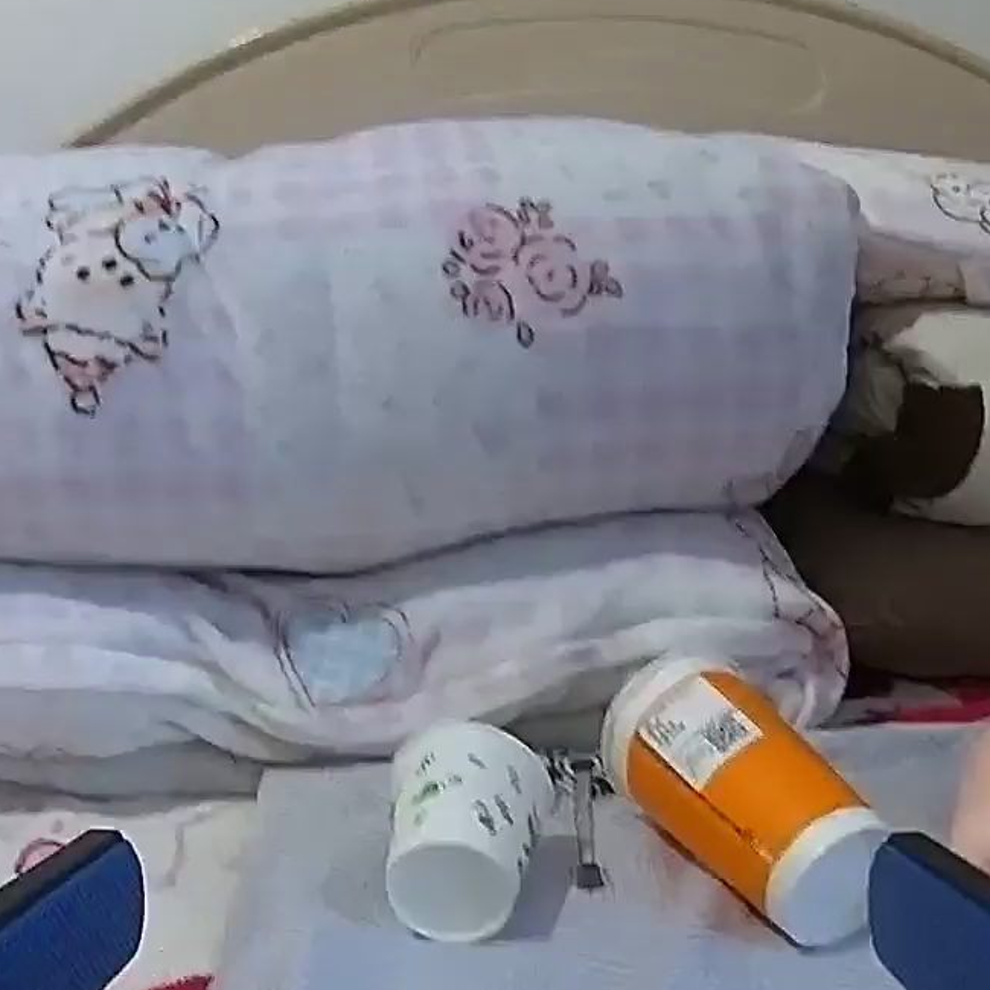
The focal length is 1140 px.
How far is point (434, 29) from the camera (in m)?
1.00
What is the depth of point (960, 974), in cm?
11.1
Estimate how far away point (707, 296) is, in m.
0.55
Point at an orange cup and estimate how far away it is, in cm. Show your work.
Position in the image: (695, 745)
Edge pixels: (692, 858), (807, 743)
Size in pixels = sqrt((807 - 692)**2 + (858 - 743)**2) = 163 px
True size ~ 6.9 cm
Depth = focal length * true size / size in pixels = 1140 * 6.9 / 163 = 48.3 cm
